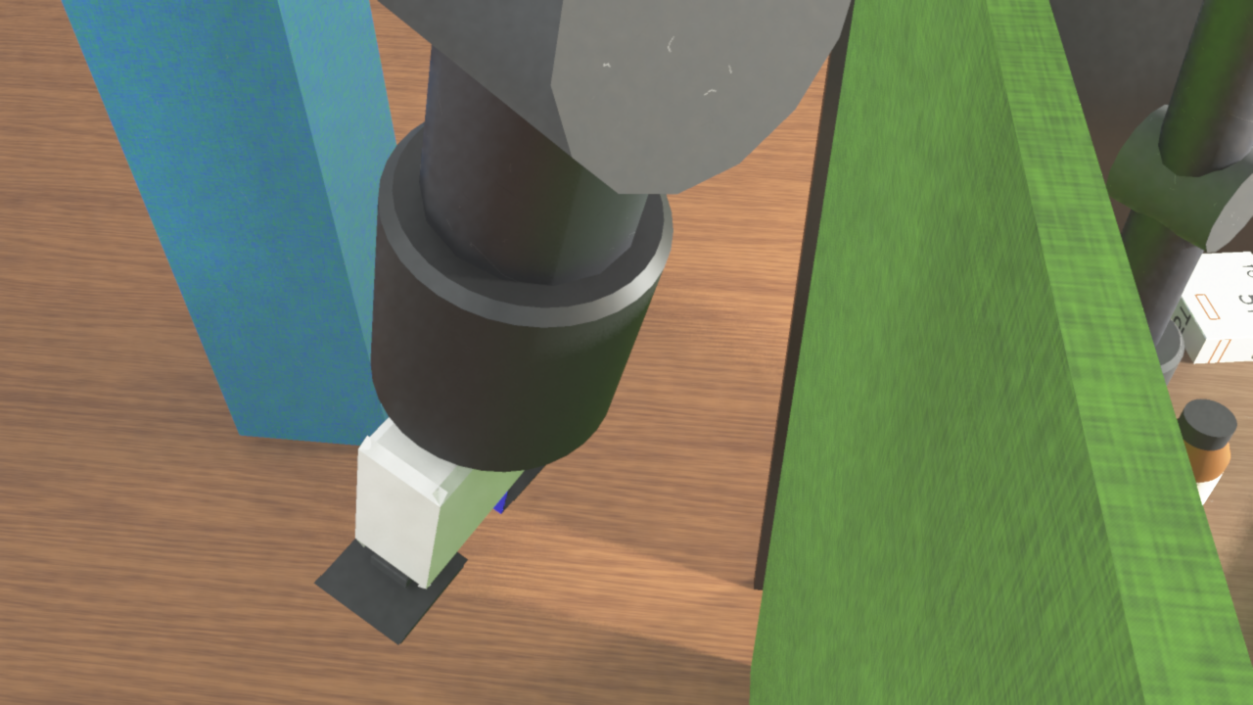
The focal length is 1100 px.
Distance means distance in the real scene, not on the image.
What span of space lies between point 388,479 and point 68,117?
240.9 cm

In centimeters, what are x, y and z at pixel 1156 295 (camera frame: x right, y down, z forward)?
(35.1, -3.8, 72.7)

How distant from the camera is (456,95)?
0.21 metres

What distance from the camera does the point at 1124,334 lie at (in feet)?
0.82

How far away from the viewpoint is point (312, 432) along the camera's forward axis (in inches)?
67.34

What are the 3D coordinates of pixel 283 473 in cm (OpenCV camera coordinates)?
(-52.7, 18.6, 169.0)

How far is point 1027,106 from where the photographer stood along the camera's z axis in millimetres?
312

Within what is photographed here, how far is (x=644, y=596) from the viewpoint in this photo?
5.041 feet

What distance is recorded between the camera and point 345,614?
1.52 metres

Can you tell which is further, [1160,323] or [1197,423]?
[1160,323]

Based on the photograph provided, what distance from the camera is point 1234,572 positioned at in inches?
27.01

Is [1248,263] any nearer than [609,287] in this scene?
No

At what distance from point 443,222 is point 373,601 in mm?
150

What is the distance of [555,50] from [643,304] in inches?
4.00

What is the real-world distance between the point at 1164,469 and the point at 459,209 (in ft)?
0.50

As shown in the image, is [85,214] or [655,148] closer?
[655,148]

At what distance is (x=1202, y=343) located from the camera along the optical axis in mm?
795
